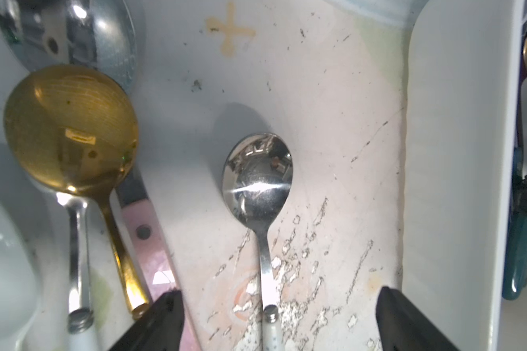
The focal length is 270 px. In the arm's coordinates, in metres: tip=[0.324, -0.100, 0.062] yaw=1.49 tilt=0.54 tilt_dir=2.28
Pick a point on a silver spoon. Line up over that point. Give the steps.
Silver spoon: at (257, 174)
Spot straight below the gripper: (245, 230)
Gap right in the picture ≈ 0.000 m
Gap up in the picture ≈ 0.032 m
Picture right, in the arm's axes = (cos(yaw), sin(yaw)) = (cos(1.49), sin(1.49)) = (0.081, 0.997)
Picture up, in the arm's axes = (-sin(yaw), cos(yaw)) = (-0.997, 0.081)
Move = gap right × picture right + gap up × picture up = 0.000 × (0.081, 0.997) + 0.032 × (-0.997, 0.081) = (-0.032, 0.003) m
Target = tip + move = (0.324, -0.100) + (-0.032, 0.003) = (0.292, -0.097) m
Length of the move = √((-0.032)² + 0.003²) = 0.032 m
Lined up to begin with (within 0.02 m)? 0.032 ≥ 0.02, so no
